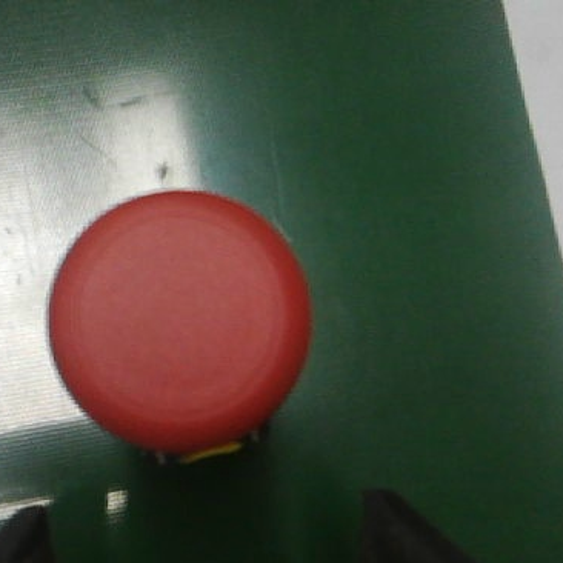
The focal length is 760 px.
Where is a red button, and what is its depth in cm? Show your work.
Position in the image: (179, 326)
Edge pixels: (54, 358), (305, 283)
Span in the image = sqrt((305 - 54)^2 + (358 - 283)^2) = 262 px
Actual span ≈ 3.4 cm
Distance = focal length * actual span / span in the image = 760 * 3.4 / 262 = 9.9 cm
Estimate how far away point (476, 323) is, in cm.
18.2
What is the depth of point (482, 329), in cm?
18.2
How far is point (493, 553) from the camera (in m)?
0.176
